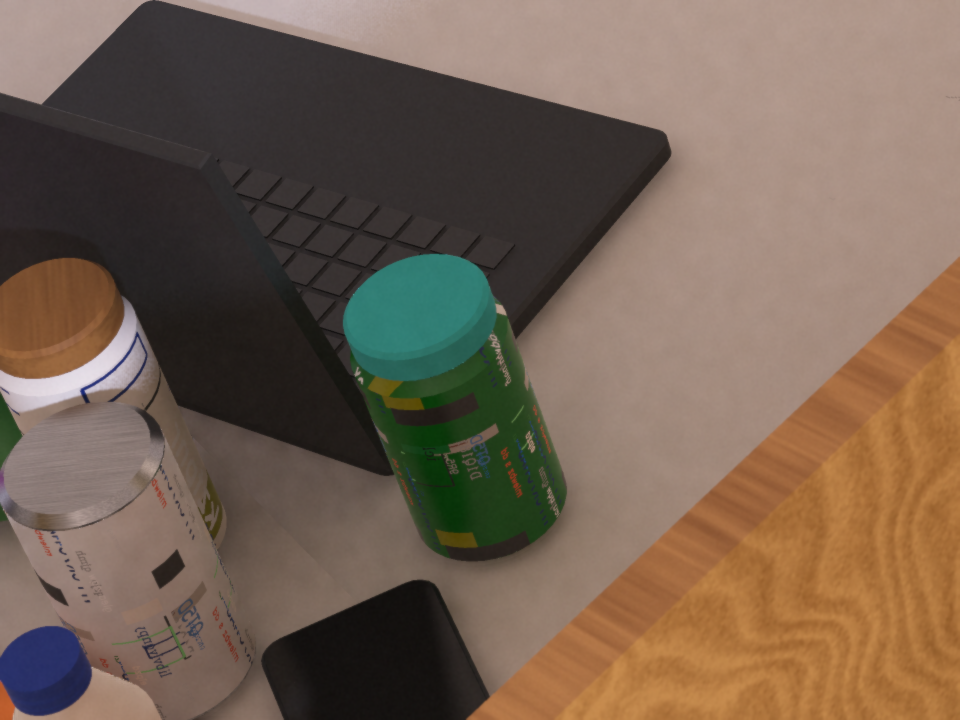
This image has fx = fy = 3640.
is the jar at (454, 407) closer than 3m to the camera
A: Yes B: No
A
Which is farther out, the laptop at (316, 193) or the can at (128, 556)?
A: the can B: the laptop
B
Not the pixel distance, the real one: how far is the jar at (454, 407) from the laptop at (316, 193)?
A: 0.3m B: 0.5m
A
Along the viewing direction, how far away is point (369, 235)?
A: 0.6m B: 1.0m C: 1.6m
C
